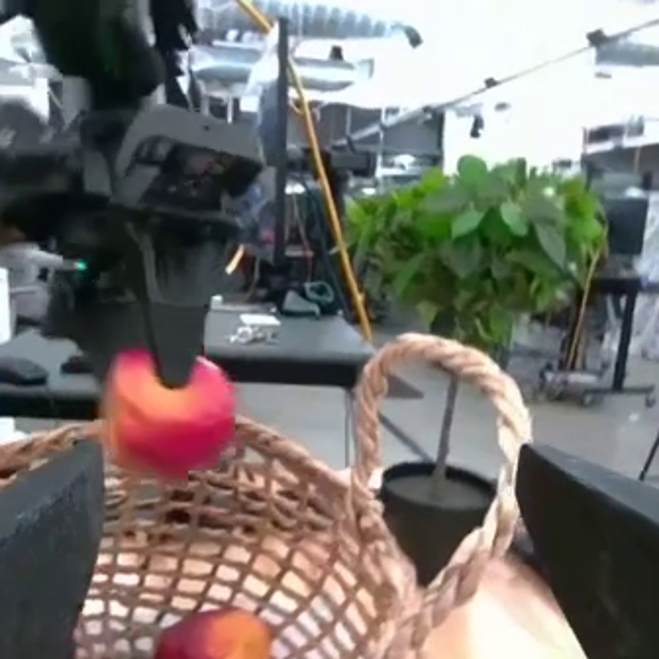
* **the red fruit at x=212, y=658 left-right offset (m; use signs: + is right):** -0.044
* **gap fingertips the red apple at x=169, y=428 (m):** 0.198
* **fingertips to the red fruit at x=212, y=658 along approach axis (m):** 0.226
